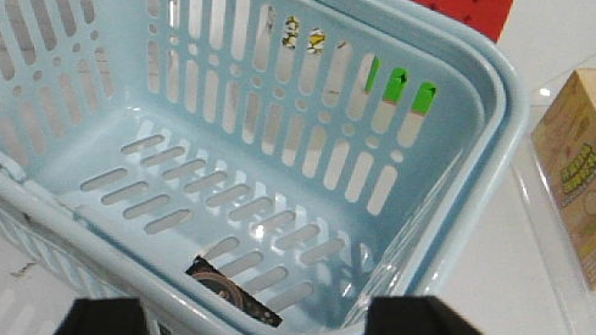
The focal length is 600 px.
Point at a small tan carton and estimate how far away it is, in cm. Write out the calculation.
Pixel: (585, 133)
Edges: (584, 68), (584, 273)
Apparent size = 273 − 68 = 205 px
True size ≈ 15.9 cm
Distance from the camera = focal length × true size / apparent size = 600 × 15.9 / 205 = 46.5 cm
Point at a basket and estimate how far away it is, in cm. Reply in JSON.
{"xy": [155, 88], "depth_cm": 50.5}
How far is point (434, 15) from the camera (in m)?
0.340
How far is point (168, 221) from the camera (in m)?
0.459
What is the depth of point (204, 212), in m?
0.467
